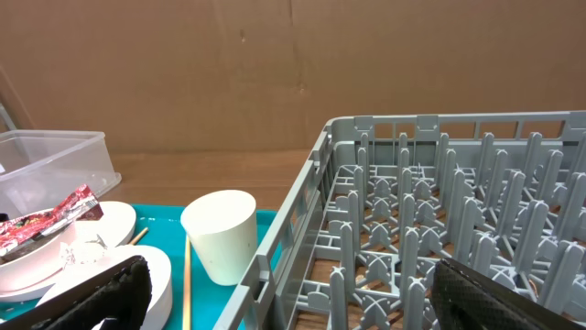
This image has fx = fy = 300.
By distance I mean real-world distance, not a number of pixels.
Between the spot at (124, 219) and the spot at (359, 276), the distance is 350 millimeters.
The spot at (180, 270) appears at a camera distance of 355 millimeters.
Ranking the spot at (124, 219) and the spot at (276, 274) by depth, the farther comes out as the spot at (124, 219).
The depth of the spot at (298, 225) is 304 millimeters.
